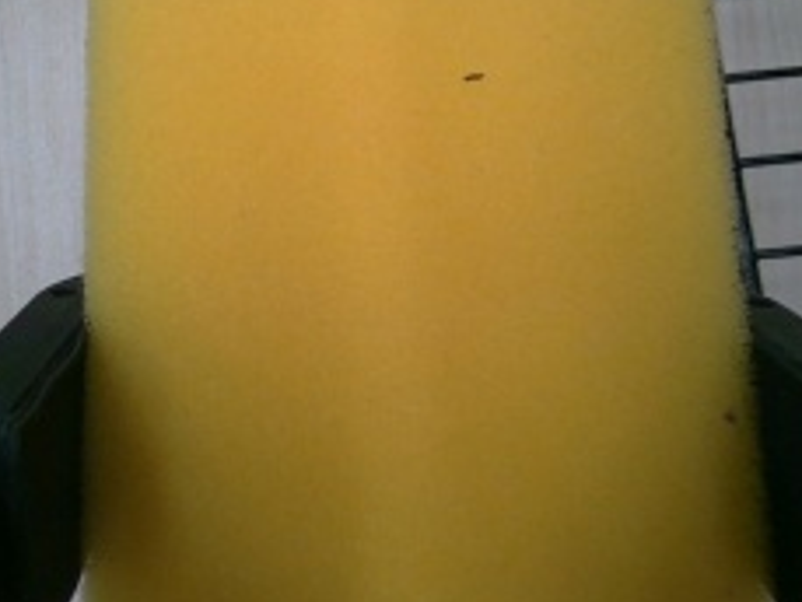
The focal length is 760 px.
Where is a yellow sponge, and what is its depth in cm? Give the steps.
Position in the image: (404, 274)
Opposite edges: (89, 264), (733, 264)
Size in the image = 733 − 89 = 644 px
Actual size ≈ 6.6 cm
Depth = focal length × actual size / size in the image = 760 × 6.6 / 644 = 7.8 cm
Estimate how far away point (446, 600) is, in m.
0.074
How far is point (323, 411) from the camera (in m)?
0.076
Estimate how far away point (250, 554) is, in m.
0.075
